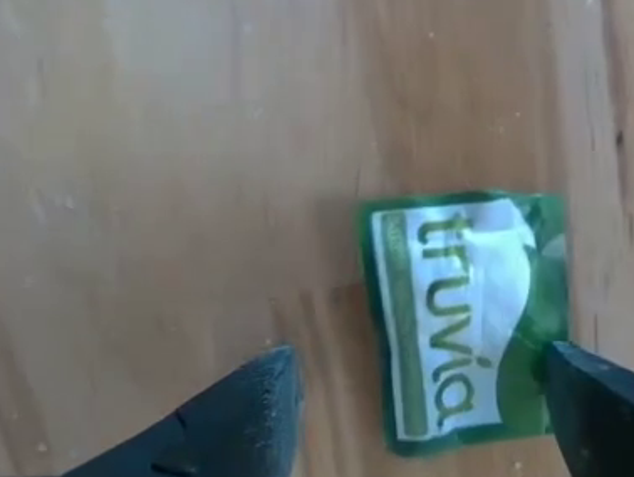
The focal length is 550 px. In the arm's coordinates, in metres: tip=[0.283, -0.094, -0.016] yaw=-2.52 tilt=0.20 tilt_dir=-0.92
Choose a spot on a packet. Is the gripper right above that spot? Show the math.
Packet: pixel (465, 319)
Where the gripper would land: (431, 361)
Offset right in the picture ≈ 0.005 m
Offset up in the picture ≈ 0.011 m
Picture right, in the arm's axes = (cos(yaw), sin(yaw)) = (cos(-2.52), sin(-2.52)) = (-0.813, -0.582)
Picture up, in the arm's axes = (-sin(yaw), cos(yaw)) = (0.582, -0.813)
Move = offset right × picture right + offset up × picture up = 0.005 × (-0.813, -0.582) + 0.011 × (0.582, -0.813) = (0.002, -0.012) m
New position = tip + move = (0.283, -0.094) + (0.002, -0.012) = (0.285, -0.106) m
Length of the move = √(0.002² + (-0.012)²) = 0.012 m
Lined up (within 0.02 m)? 0.012 < 0.02, so yes
